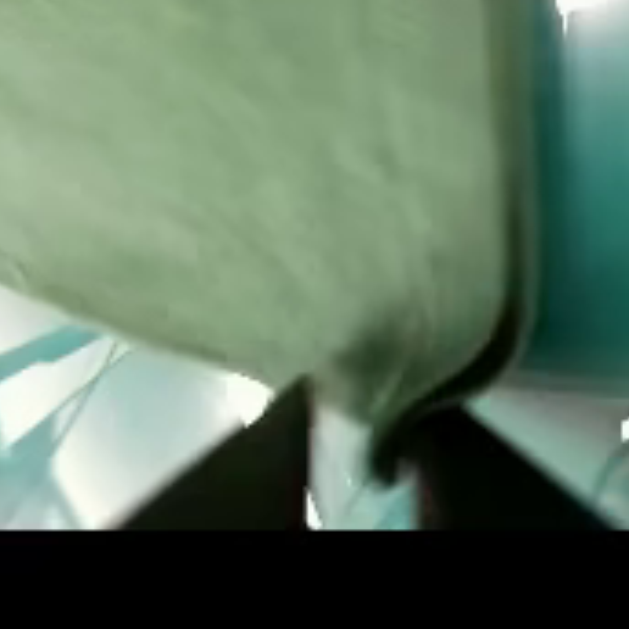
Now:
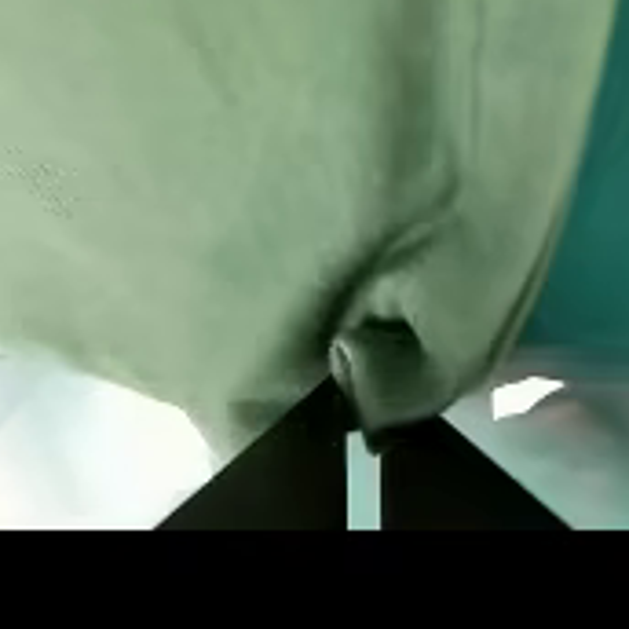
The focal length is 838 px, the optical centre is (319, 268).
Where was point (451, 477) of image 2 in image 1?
on the gripper
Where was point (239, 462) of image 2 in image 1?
on the gripper
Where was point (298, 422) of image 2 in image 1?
on the gripper
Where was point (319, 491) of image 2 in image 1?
on the gripper
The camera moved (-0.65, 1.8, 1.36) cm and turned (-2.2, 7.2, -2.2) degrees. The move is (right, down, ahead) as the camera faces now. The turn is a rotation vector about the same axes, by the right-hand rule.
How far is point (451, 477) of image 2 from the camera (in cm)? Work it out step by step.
Match in image 1: it moves with the camera, so can't triangulate
Depth by eye ≈ 11.8 cm
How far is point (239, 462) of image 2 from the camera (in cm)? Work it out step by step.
Match in image 1: it moves with the camera, so can't triangulate
Depth by eye ≈ 12.5 cm
